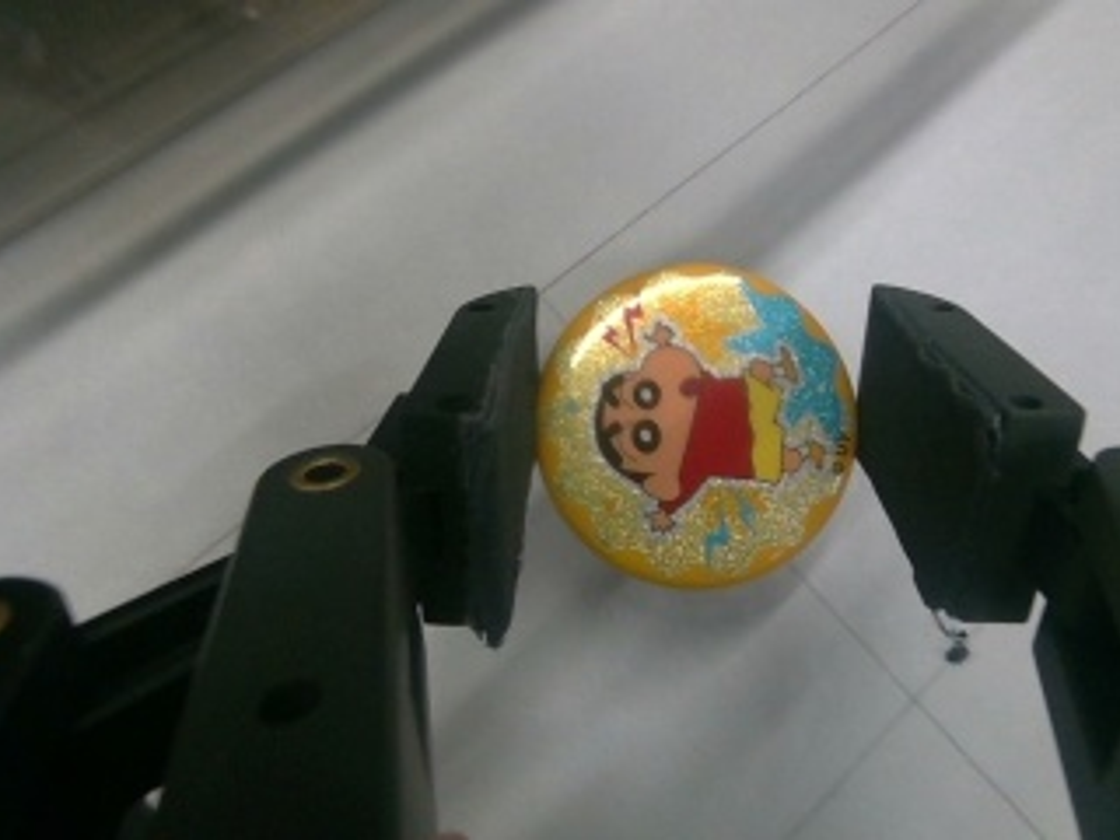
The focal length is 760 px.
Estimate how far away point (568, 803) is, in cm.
11.2
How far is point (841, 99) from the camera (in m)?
0.150
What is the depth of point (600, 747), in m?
0.114
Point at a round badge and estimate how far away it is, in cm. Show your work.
Position in the image: (694, 400)
Endpoints: (696, 267), (696, 586)
Apparent size = 586 - 267 = 319 px
True size ≈ 4.3 cm
Depth = focal length · true size / apparent size = 760 · 4.3 / 319 = 10.2 cm
